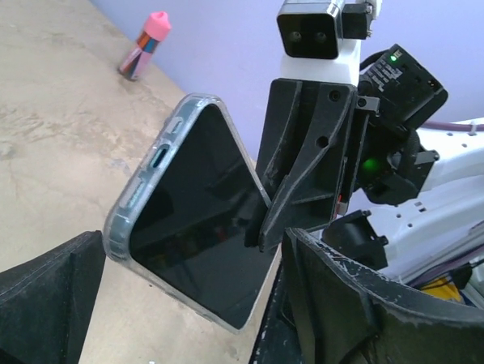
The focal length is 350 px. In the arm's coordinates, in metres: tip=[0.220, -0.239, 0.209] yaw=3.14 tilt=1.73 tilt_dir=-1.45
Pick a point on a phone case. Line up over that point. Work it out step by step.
Phone case: at (143, 181)
Spot straight below the gripper: (194, 237)
Gap right in the image ≈ -0.035 m
Gap up in the image ≈ -0.011 m (measured parallel to the ground, though from here the point appears above the landing spot)
Image right, in the arm's axes = (cos(yaw), sin(yaw)) = (cos(3.14), sin(3.14)) = (-1.000, 0.002)
Image up, in the arm's axes = (-sin(yaw), cos(yaw)) = (-0.002, -1.000)
Move = gap right · image right + gap up · image up = -0.035 · (-1.000, 0.002) + (-0.011) · (-0.002, -1.000) = (0.035, 0.011) m
New position = tip + move = (0.220, -0.239) + (0.035, 0.011) = (0.255, -0.228) m
Distance to move = √(0.035² + 0.011²) = 0.037 m
Lined up to begin with (within 0.02 m)? 0.037 ≥ 0.02, so no
